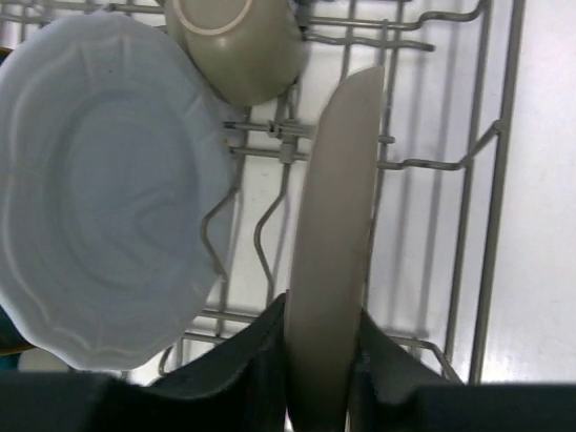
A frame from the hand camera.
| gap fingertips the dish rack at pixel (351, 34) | 0.180 metres |
